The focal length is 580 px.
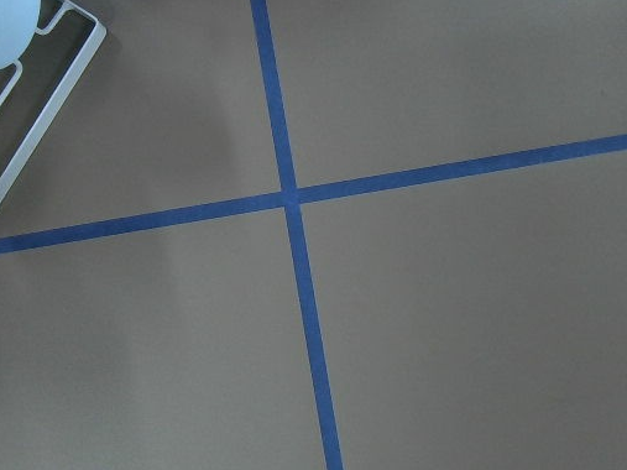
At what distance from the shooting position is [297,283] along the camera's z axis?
40.0 cm

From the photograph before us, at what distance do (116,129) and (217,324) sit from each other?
0.15 m

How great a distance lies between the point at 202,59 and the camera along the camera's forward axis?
0.41 metres

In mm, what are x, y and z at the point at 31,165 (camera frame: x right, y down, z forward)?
(-198, -49, 404)

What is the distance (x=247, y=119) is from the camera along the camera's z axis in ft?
1.33

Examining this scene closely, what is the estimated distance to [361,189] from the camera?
0.40 metres

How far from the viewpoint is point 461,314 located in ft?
1.30

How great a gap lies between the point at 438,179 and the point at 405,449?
188 millimetres

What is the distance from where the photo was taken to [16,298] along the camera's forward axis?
0.40 m

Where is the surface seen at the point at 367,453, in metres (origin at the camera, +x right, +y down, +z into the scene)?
(0.038, 0.151, 0.395)

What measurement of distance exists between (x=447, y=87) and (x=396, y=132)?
0.157 ft

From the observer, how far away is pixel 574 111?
0.40 metres

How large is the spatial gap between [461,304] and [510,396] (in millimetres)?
71

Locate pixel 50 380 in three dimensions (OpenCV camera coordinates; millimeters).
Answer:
(-184, 102, 400)

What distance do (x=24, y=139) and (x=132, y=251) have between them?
4.27 inches

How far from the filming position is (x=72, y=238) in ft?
1.32

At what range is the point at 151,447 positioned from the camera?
0.40m

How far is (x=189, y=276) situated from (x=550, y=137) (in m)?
0.27
